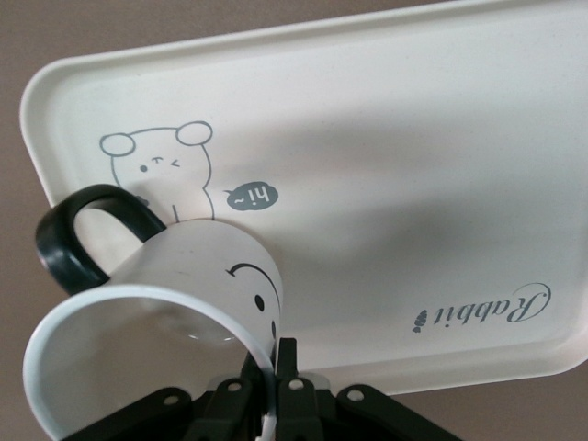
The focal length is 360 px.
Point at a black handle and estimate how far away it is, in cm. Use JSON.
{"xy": [64, 256], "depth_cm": 12.8}
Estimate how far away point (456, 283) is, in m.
0.22
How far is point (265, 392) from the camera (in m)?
0.13
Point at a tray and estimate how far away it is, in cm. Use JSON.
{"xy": [399, 151], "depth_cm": 19.2}
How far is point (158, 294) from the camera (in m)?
0.12
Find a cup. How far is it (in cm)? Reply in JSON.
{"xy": [176, 317], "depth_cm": 21.5}
